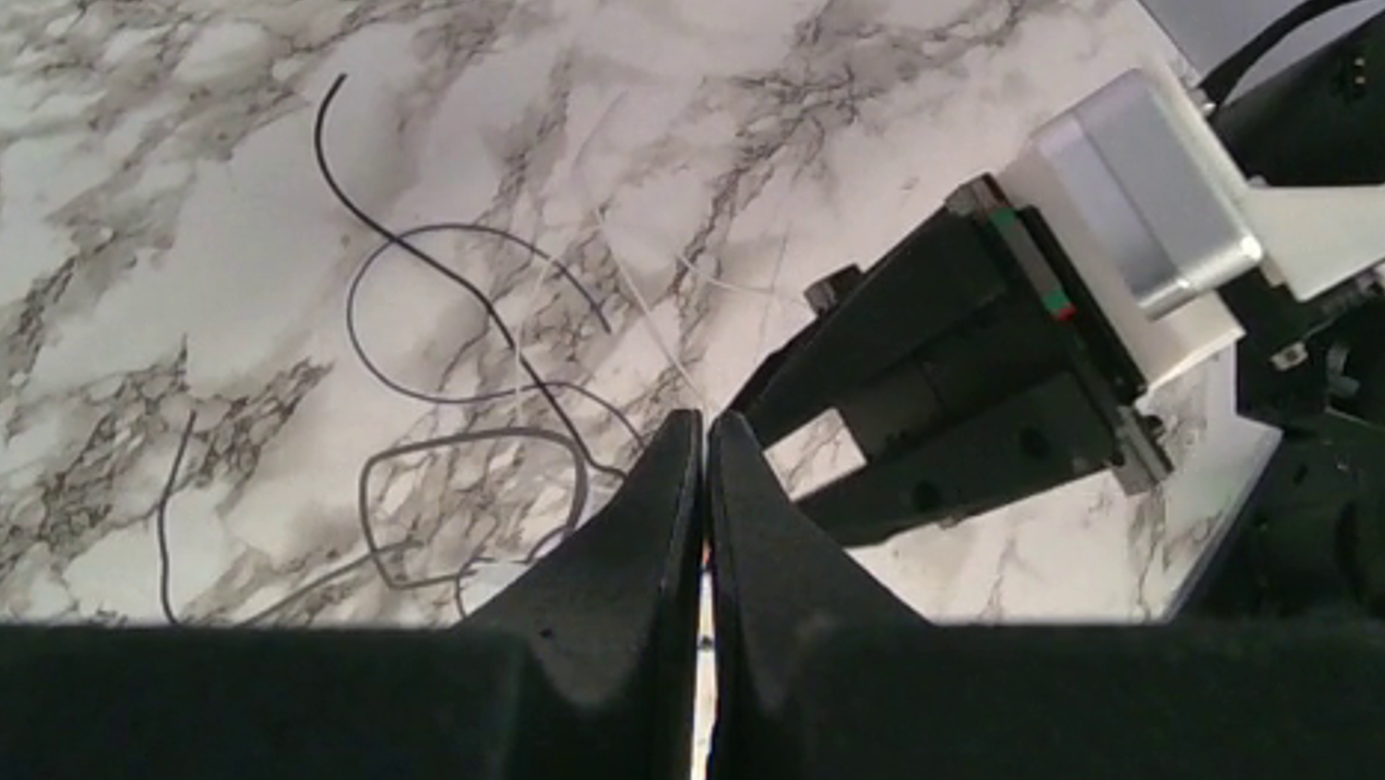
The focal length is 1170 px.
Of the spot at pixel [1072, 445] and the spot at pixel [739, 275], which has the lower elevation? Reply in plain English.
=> The spot at pixel [739, 275] is lower.
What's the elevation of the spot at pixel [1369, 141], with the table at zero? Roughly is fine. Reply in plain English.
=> It's 347 mm up.
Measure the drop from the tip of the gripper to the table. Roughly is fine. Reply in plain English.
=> The tips are 363 mm up.
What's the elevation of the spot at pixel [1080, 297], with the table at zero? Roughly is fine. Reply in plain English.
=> Its height is 313 mm.
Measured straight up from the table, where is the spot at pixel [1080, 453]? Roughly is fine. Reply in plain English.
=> Its height is 306 mm.
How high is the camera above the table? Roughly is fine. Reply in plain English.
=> It's 500 mm up.
